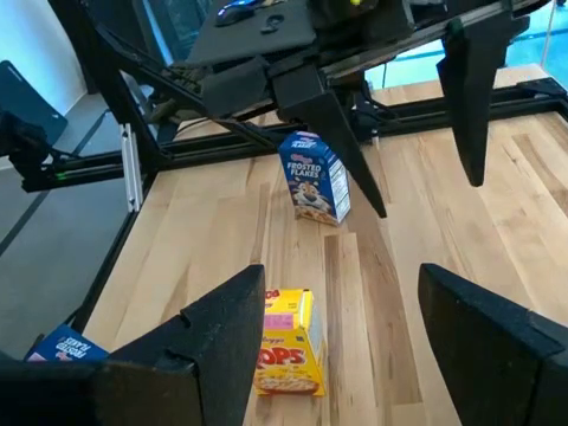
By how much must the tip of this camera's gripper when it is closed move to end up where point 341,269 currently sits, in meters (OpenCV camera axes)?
(0.056, 0.053, 0.379)

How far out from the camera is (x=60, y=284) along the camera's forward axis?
1942 millimetres

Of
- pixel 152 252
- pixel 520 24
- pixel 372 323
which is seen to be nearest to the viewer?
pixel 520 24

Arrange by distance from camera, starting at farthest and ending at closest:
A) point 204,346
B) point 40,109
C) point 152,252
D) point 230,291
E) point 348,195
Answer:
1. point 40,109
2. point 152,252
3. point 348,195
4. point 230,291
5. point 204,346

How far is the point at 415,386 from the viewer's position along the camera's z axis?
0.36 meters

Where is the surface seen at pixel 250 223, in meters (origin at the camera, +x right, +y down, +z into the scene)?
(-0.050, 0.015, 0.591)

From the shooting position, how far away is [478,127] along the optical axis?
0.18 metres

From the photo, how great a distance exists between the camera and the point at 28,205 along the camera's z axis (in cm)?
257.0

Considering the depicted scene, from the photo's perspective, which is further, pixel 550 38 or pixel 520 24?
pixel 550 38

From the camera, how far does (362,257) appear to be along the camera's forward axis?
49.1 cm

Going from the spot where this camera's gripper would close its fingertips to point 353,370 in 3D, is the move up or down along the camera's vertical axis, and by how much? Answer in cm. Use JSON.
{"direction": "down", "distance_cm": 14.3}

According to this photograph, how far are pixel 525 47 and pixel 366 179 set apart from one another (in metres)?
3.12

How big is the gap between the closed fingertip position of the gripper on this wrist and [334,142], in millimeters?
102

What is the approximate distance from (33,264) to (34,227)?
0.35 meters

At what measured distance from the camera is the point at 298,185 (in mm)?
527

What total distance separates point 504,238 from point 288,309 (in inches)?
12.35

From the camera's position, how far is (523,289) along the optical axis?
0.41 metres

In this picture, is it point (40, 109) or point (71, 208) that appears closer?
point (71, 208)

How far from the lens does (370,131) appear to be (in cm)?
66.4

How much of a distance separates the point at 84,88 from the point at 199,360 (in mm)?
4369

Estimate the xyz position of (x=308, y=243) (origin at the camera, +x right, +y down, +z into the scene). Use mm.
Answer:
(35, 42, 533)

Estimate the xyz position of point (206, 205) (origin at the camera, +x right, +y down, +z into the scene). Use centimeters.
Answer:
(-12.7, -1.3, 64.9)

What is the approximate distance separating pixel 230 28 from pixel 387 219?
1.277ft

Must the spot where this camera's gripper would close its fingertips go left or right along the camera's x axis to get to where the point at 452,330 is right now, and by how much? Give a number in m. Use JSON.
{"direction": "right", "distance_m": 0.019}

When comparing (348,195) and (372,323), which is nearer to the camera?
(372,323)

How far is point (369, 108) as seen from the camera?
695 mm

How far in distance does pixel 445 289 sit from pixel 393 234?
43.8cm
